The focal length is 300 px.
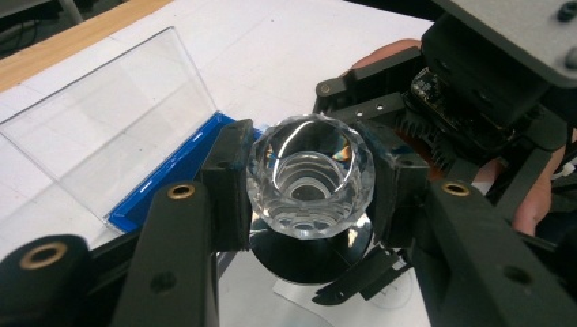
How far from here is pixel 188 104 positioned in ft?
0.89

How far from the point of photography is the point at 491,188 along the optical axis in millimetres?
129

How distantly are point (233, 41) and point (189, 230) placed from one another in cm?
38.3

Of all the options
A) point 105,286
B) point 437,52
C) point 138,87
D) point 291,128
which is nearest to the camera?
point 105,286

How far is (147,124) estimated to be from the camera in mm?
260

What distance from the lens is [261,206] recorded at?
0.09 m

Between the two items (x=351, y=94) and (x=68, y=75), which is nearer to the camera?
(x=351, y=94)

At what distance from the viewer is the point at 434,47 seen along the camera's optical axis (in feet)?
0.38

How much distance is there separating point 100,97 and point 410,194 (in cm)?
21.4

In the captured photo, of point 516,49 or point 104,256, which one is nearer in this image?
point 104,256

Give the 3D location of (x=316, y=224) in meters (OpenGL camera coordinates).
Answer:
(0.008, -0.018, -0.086)

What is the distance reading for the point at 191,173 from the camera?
24.1 cm

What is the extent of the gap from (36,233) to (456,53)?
288mm

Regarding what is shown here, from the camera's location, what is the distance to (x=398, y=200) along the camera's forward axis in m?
0.08

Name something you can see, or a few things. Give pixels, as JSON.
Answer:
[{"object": "faceted glass knob", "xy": [309, 176]}]

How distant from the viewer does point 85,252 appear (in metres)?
0.06

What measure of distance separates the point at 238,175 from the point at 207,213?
1.4cm

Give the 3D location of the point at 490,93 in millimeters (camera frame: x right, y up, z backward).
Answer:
(74, 26, -107)
